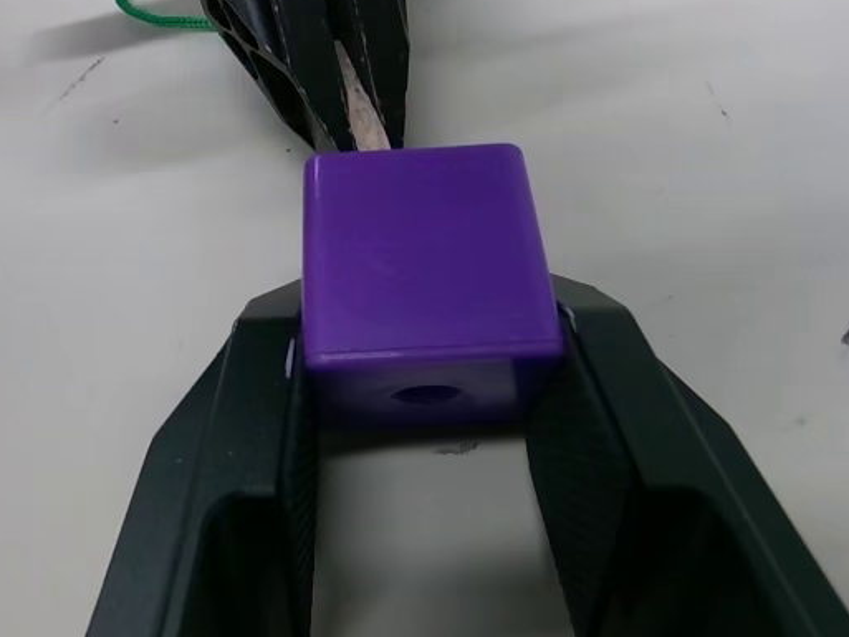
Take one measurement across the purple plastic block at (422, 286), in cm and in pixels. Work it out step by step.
Actual span ≈ 2.8 cm
Edges: (304, 293), (548, 280)
Span in pixels = sqrt((548 - 304)^2 + (293 - 280)^2) = 244 px
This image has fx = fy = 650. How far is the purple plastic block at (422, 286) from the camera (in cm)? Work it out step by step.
Distance = focal length * actual span / span in pixels = 650 * 2.8 / 244 = 7.5 cm
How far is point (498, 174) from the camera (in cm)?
7.9
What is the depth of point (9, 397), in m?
0.104
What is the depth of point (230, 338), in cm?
7.1
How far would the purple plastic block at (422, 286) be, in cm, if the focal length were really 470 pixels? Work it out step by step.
Distance = focal length * actual span / span in pixels = 470 * 2.8 / 244 = 5.4 cm
